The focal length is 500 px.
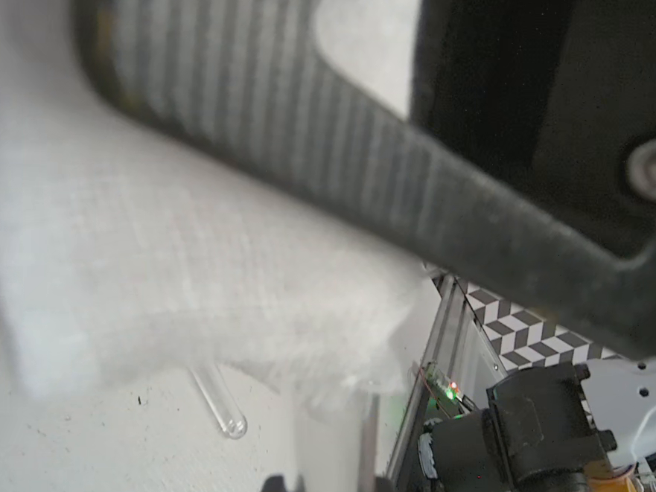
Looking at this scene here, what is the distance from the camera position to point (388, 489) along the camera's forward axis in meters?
0.09

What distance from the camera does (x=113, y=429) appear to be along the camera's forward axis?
9.34 inches

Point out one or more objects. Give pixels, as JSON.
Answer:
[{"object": "white tissue", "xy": [128, 270]}]

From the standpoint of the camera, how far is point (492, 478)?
1.344 ft

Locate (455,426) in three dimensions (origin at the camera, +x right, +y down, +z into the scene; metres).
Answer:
(0.103, 0.137, 0.436)

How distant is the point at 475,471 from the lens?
0.42 m

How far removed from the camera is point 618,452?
37.5 centimetres

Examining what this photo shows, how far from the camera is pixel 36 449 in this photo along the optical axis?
205 millimetres

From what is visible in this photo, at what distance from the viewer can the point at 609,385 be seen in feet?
1.27

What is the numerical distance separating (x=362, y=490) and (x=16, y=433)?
162 millimetres

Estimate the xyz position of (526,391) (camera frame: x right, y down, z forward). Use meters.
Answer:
(0.149, 0.102, 0.404)

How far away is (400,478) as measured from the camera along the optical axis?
42.1cm
